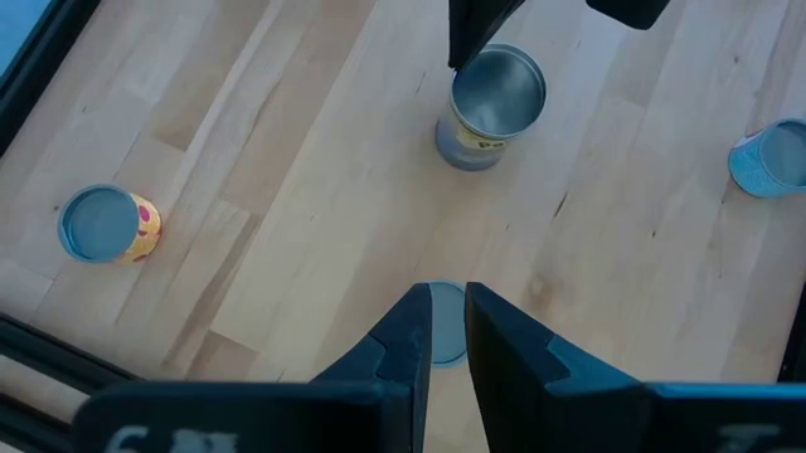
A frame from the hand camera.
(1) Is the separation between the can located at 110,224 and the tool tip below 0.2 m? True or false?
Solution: False
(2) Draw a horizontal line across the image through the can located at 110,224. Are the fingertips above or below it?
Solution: Below
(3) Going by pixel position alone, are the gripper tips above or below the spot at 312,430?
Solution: Above
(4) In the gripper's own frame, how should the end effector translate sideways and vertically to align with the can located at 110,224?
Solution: 0.252 m left, then 0.052 m down
